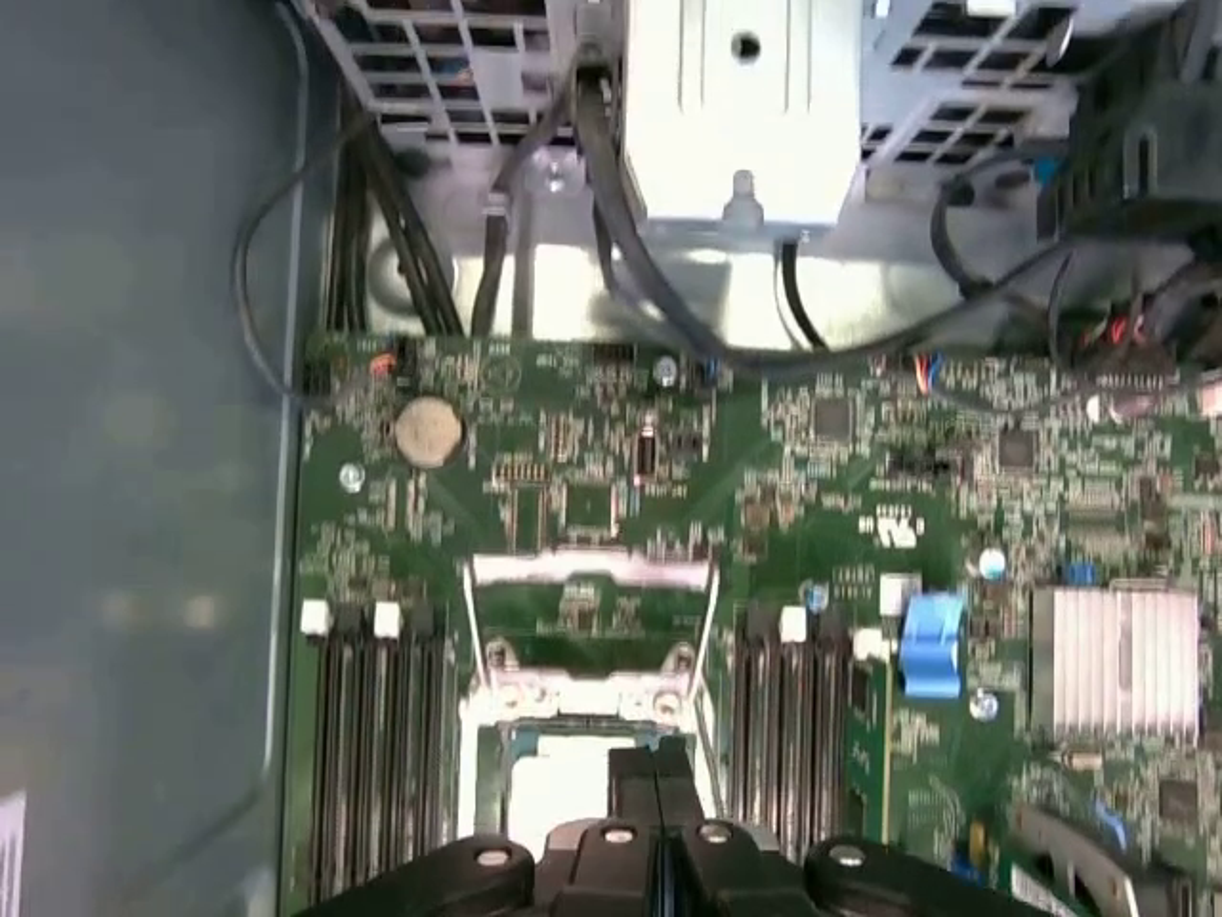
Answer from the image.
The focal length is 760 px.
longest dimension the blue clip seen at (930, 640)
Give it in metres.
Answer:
0.032 m
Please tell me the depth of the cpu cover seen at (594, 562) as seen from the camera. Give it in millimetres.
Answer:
224 mm
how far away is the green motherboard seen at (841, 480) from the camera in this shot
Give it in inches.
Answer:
9.2 in
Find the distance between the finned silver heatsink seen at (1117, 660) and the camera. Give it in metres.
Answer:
0.223 m
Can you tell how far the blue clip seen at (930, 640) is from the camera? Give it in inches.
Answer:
8.9 in
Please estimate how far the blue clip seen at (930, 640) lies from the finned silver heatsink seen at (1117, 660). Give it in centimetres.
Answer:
5.5 cm
